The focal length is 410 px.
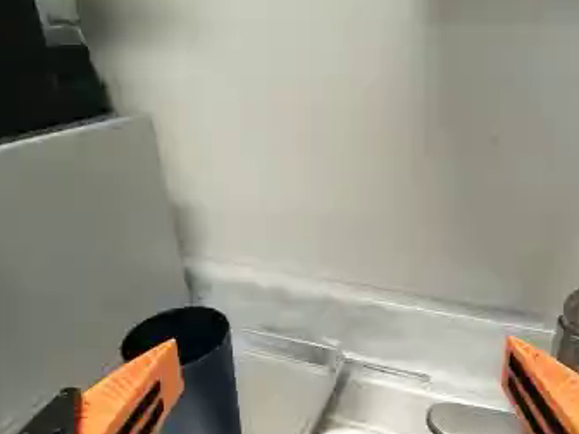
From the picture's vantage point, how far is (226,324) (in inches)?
14.36

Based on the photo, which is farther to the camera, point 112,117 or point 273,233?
point 273,233

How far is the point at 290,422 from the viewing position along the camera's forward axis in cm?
44.6

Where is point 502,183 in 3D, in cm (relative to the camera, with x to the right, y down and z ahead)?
(22.8, -3.6, 42.1)

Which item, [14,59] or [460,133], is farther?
[460,133]

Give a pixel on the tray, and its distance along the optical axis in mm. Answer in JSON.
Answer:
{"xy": [278, 412], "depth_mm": 463}

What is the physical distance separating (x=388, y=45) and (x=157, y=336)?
0.36 meters

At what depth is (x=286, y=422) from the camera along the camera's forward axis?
0.45 metres

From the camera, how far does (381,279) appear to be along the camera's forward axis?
0.53 meters

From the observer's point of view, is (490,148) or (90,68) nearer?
(490,148)

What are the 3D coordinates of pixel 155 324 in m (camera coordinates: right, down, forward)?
(-0.121, 0.100, 0.383)

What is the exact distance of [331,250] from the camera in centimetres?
54.0

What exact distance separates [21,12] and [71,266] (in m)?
0.22

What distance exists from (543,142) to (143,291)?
472 millimetres

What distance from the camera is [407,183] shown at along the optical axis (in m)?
0.47

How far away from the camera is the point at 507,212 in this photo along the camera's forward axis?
1.406ft

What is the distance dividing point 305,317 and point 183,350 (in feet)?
0.68

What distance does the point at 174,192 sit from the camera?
61.2cm
